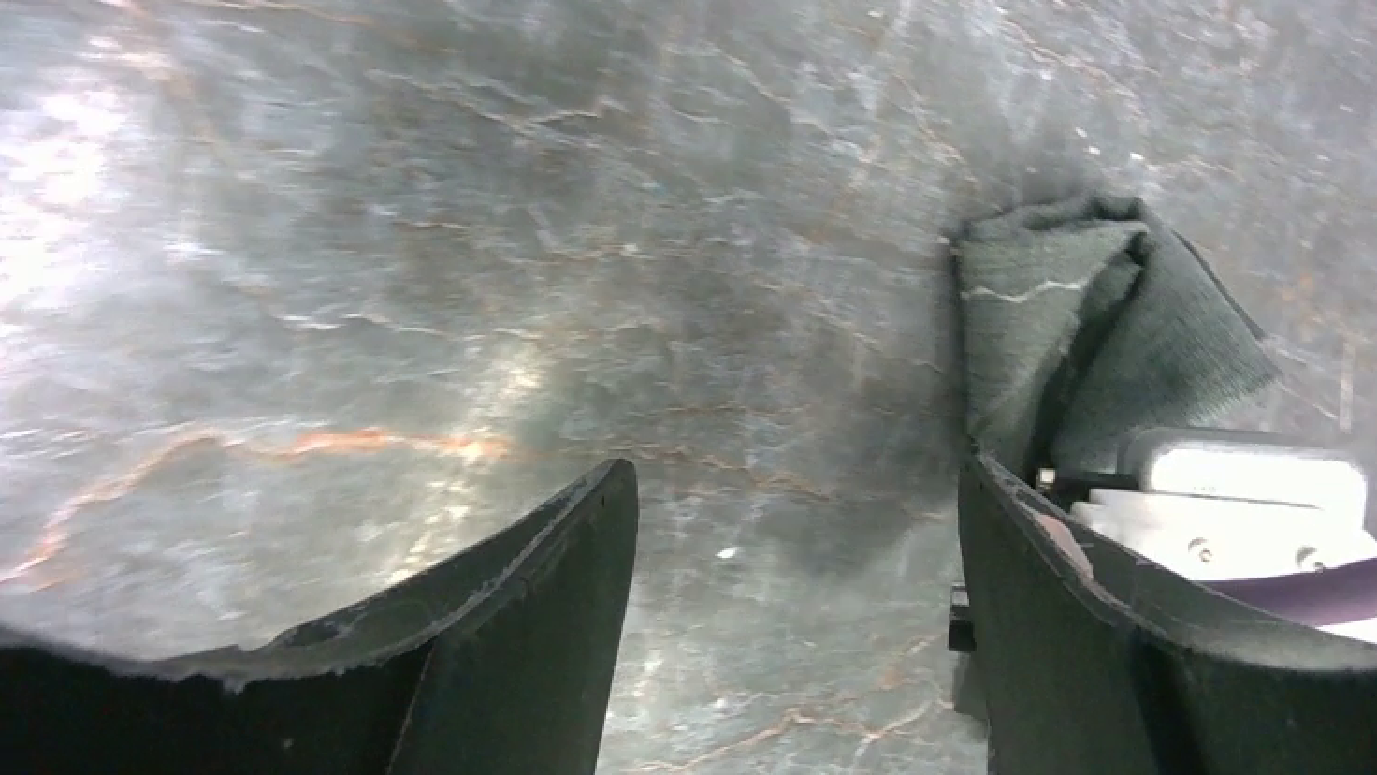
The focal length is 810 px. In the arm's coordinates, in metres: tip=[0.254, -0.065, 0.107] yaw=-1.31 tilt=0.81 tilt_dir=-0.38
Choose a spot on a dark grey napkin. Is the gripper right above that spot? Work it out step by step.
Dark grey napkin: pixel (1114, 350)
Spot straight below the gripper: (608, 366)
Offset right in the picture ≈ 0.173 m
Offset up in the picture ≈ -0.010 m
Picture right, in the arm's axes = (cos(yaw), sin(yaw)) = (cos(-1.31), sin(-1.31)) = (0.258, -0.966)
Picture up, in the arm's axes = (-sin(yaw), cos(yaw)) = (0.966, 0.258)
Move = offset right · picture right + offset up · picture up = 0.173 · (0.258, -0.966) + (-0.010) · (0.966, 0.258) = (0.035, -0.170) m
New position = tip + move = (0.254, -0.065) + (0.035, -0.170) = (0.289, -0.235) m
Length of the move = √(0.035² + (-0.170)²) = 0.174 m
Lined up (within 0.02 m)? 0.174 ≥ 0.02, so no
